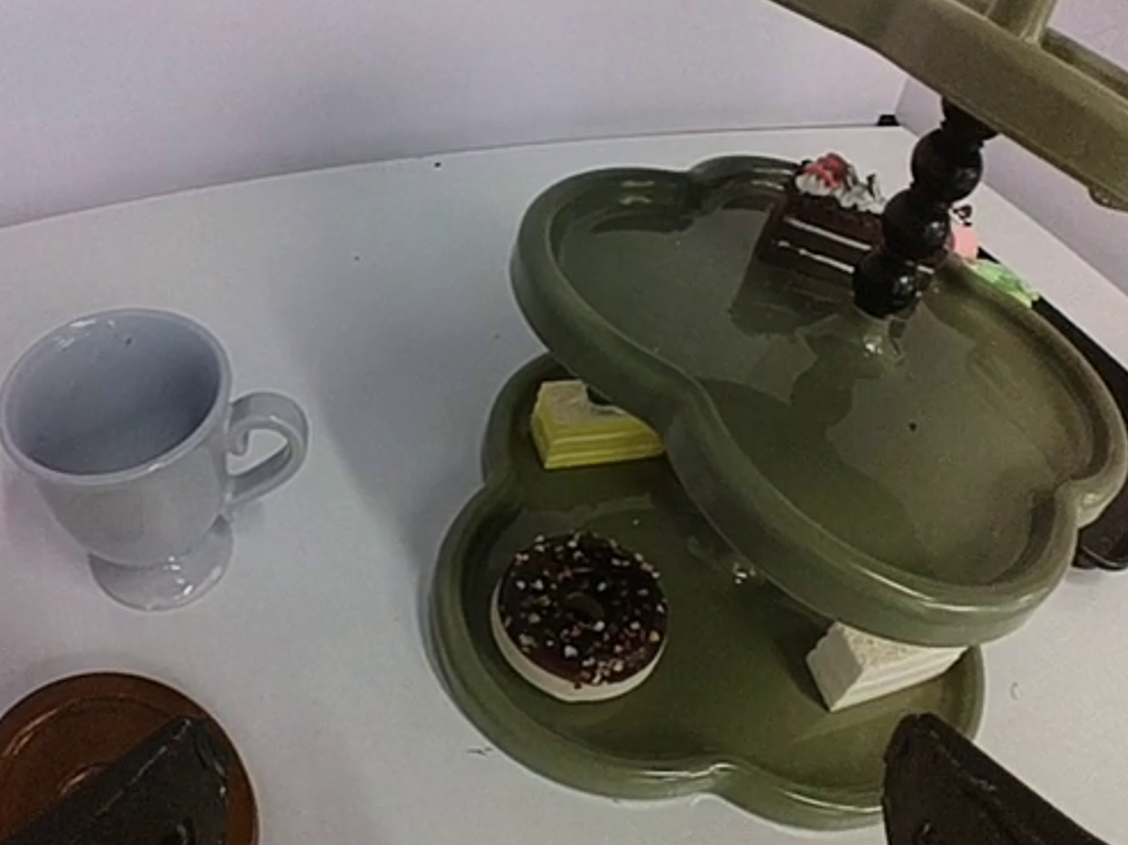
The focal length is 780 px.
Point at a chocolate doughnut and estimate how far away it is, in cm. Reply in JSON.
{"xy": [577, 611], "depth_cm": 28.7}
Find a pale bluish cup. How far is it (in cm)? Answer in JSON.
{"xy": [125, 425], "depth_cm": 28.1}
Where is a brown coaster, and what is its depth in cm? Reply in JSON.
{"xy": [79, 724], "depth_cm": 22.5}
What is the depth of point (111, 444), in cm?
28.0
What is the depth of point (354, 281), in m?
0.461
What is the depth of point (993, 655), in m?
0.329
